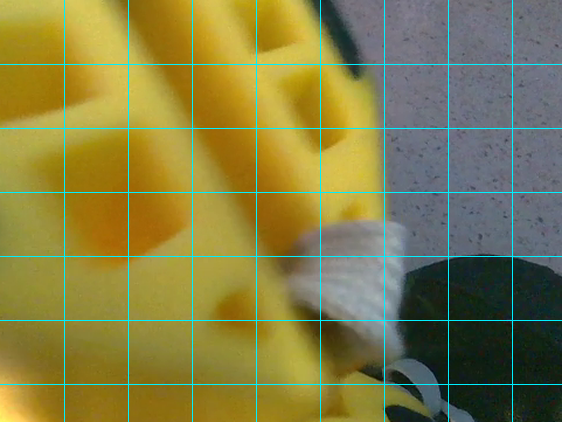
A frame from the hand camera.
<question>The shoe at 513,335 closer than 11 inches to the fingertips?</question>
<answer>yes</answer>
